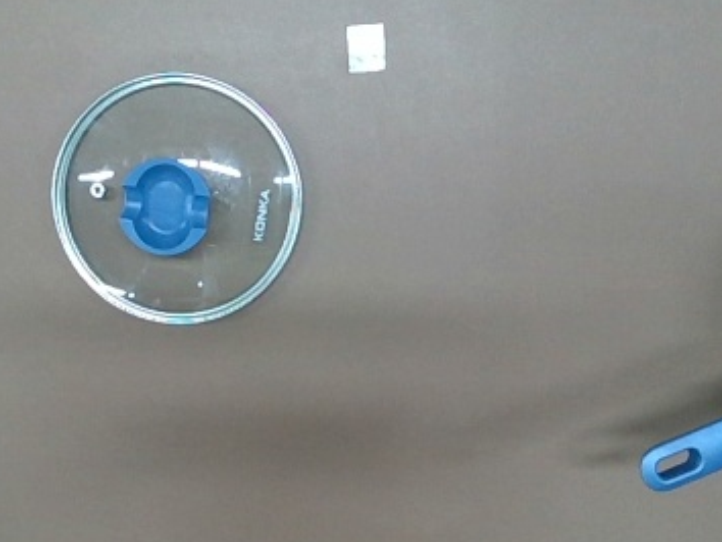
Prompt: How much jaw opening does the blue knob located at 168,194 require? [inches]
Response: 2.2 in

Prompt: How much distance separates the camera from the blue knob located at 168,194? [inches]
Response: 19.8 in

